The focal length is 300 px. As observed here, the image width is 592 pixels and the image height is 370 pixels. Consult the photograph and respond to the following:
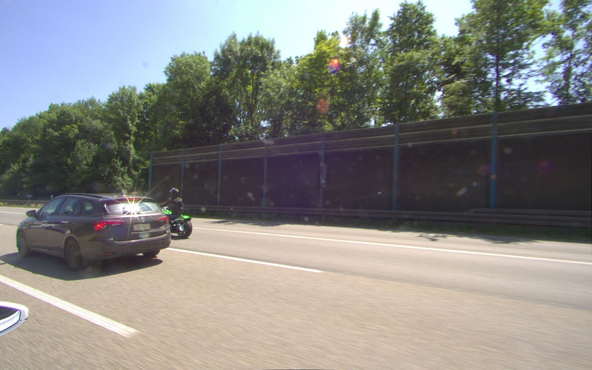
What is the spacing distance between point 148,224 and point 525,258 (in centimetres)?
854

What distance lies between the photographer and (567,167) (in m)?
11.4

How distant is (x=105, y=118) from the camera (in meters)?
45.1

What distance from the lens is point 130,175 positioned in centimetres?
4628

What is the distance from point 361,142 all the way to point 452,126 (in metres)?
4.21

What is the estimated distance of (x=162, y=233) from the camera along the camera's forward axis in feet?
20.3

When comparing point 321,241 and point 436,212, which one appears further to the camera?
point 436,212

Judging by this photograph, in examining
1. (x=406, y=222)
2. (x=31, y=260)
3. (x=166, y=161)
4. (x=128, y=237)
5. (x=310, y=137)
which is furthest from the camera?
(x=166, y=161)

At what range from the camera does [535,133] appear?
11982 millimetres

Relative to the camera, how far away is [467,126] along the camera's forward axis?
13225 mm

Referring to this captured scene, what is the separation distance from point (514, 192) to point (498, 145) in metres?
1.96

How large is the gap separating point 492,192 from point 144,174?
159 ft

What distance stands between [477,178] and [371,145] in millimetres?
4918

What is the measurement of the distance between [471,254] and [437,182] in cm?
649

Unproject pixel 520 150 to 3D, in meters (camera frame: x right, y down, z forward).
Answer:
(8.99, -1.54, 12.14)

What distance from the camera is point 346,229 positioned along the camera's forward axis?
43.1 feet

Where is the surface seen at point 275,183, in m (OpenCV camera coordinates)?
(-1.27, -0.41, 18.46)

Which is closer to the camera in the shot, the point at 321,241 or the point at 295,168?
the point at 321,241

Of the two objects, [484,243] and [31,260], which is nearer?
[31,260]

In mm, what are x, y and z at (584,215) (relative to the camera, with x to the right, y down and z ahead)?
(9765, 815, 10260)

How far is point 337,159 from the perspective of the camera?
16380mm

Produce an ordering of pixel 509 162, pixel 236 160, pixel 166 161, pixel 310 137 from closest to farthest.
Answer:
pixel 509 162
pixel 310 137
pixel 236 160
pixel 166 161

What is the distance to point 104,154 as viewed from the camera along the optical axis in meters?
42.7
